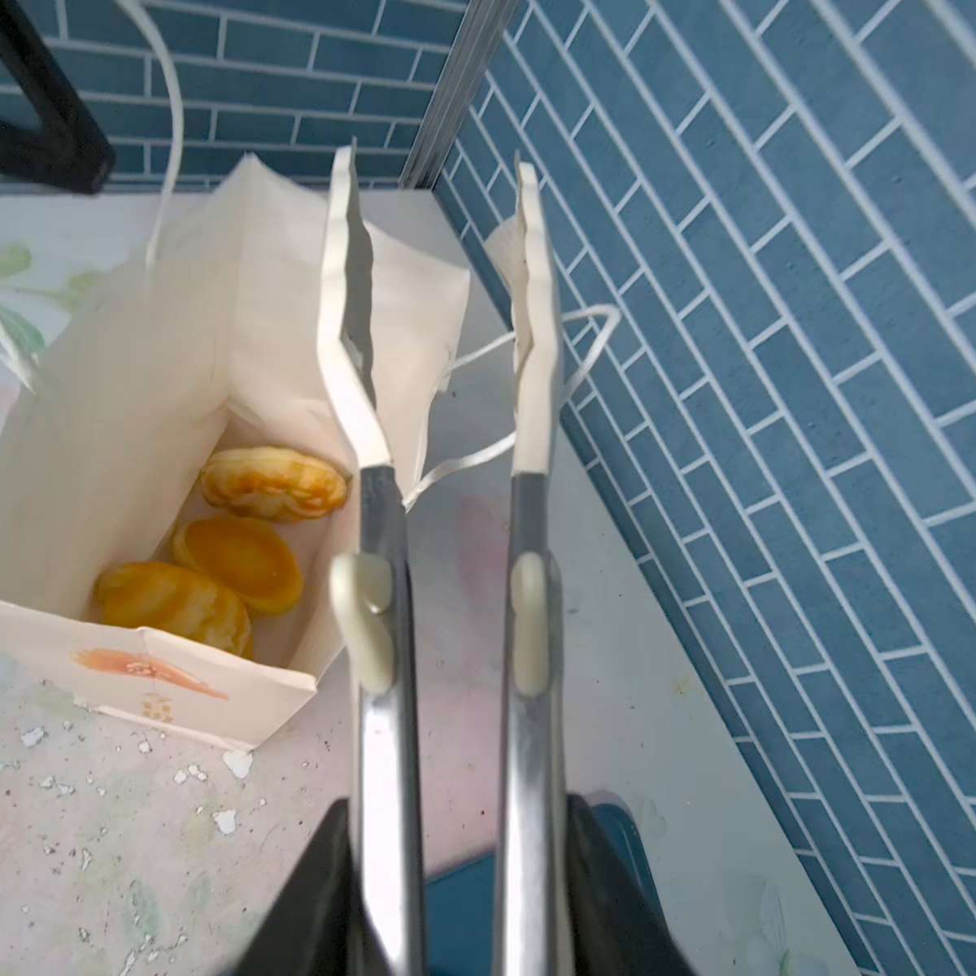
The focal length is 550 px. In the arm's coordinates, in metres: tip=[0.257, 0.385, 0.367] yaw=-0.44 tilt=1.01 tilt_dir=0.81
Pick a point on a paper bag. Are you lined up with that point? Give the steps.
Paper bag: at (178, 363)
Where the gripper would land if lowered vertically: (443, 827)
Error right in the picture: about -0.072 m
Error up in the picture: about 0.195 m
Picture right, in the arm's axes = (cos(yaw), sin(yaw)) = (cos(-0.44), sin(-0.44)) = (0.905, -0.426)
Picture up, in the arm's axes = (-sin(yaw), cos(yaw)) = (0.426, 0.905)
Move = error right * picture right + error up * picture up = -0.072 * (0.905, -0.426) + 0.195 * (0.426, 0.905) = (0.018, 0.207) m
Target = tip + move = (0.257, 0.385) + (0.018, 0.207) = (0.275, 0.592) m
Length of the move = sqrt(0.018^2 + 0.207^2) = 0.208 m
Lined up (within 0.02 m)? 0.208 >= 0.02, so no
